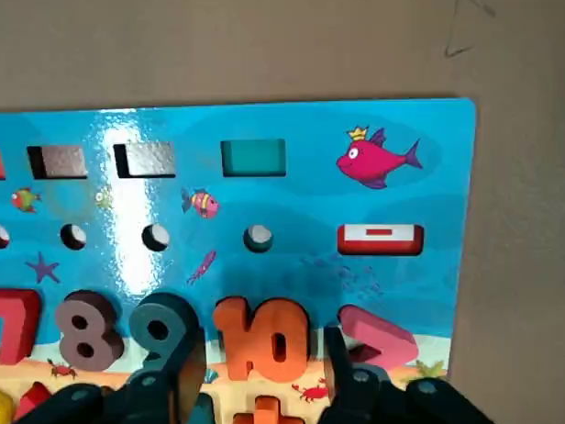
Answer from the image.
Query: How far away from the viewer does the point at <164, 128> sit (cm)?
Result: 13.9cm, roughly.
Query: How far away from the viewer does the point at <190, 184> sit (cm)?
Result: 14.4cm, roughly.
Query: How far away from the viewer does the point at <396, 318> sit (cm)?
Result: 14.8cm, roughly.
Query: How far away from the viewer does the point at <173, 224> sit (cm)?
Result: 14.9cm, roughly.
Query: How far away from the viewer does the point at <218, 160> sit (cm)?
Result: 14.0cm, roughly.
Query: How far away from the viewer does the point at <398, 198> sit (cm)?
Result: 13.5cm, roughly.
